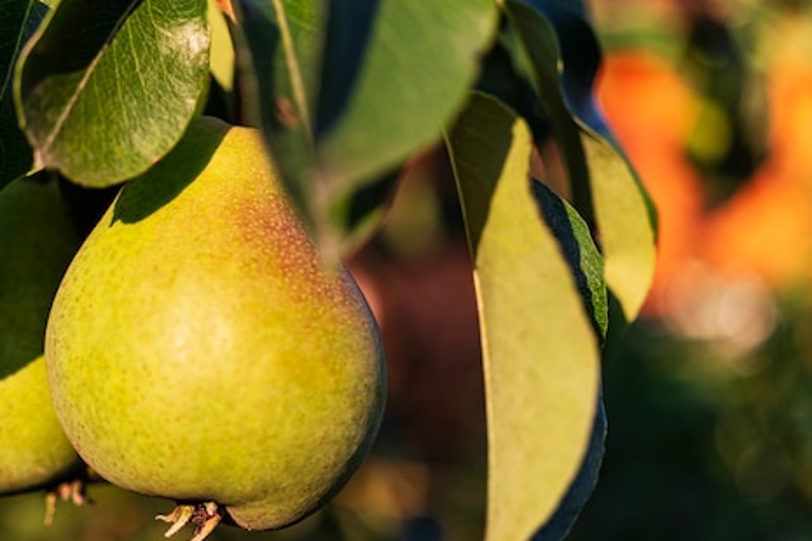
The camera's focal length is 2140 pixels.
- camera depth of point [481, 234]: 44 centimetres.
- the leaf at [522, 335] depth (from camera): 41 centimetres.
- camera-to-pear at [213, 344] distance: 44 centimetres.
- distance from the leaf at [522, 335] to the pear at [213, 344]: 7 centimetres.
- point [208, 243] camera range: 45 centimetres.
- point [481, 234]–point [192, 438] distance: 7 centimetres.
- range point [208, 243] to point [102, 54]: 5 centimetres.
